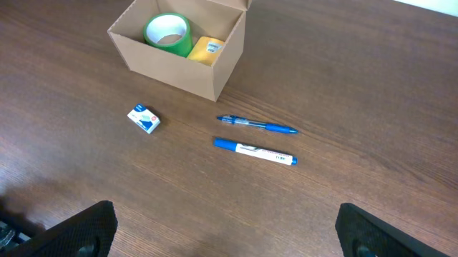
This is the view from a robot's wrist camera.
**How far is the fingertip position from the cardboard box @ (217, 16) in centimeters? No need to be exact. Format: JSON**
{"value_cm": 41}

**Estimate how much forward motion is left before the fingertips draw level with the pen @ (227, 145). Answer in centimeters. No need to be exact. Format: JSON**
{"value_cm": 27}

